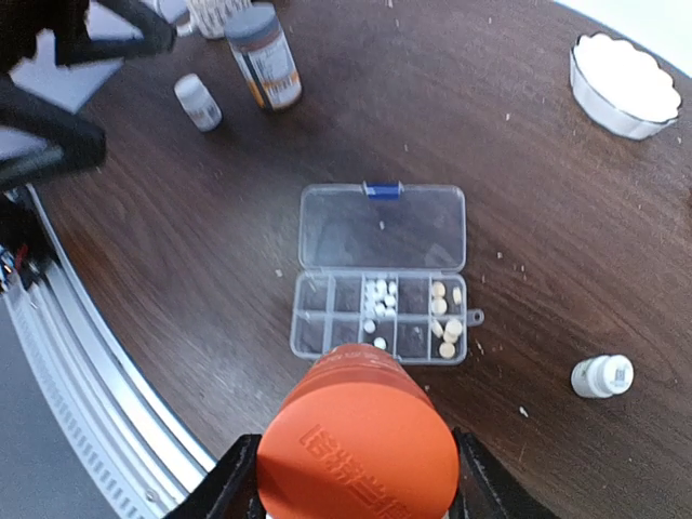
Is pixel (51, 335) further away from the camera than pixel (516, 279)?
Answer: yes
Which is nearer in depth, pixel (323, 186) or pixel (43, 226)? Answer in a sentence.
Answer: Pixel (323, 186) and pixel (43, 226) differ in depth, and the closer of them is pixel (323, 186).
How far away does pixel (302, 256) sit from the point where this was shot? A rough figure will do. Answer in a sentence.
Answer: Along the camera's viewing axis, pixel (302, 256) is 12 inches out.
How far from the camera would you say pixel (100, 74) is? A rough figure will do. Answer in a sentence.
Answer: The distance between the lens and pixel (100, 74) is 19 inches.
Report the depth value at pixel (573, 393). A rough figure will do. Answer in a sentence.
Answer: From where the picture was taken, pixel (573, 393) is about 9 inches away.
